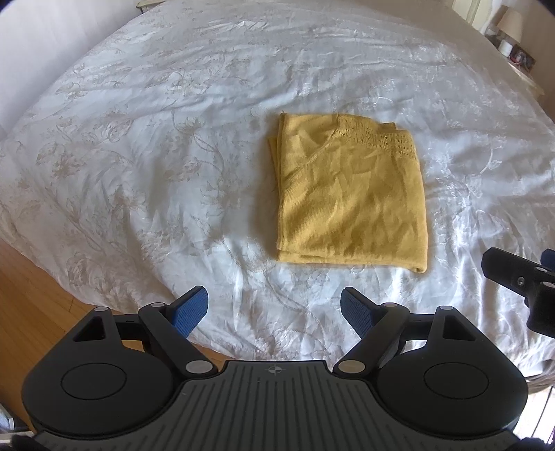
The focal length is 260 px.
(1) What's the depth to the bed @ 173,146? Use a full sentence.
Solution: Relative to the camera, the bed @ 173,146 sits at a depth of 36.4 cm.
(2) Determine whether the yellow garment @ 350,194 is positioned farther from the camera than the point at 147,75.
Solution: no
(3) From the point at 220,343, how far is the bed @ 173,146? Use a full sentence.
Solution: As the crow flies, the point at 220,343 to the bed @ 173,146 is 29.2 cm.
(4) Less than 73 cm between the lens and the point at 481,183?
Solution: yes
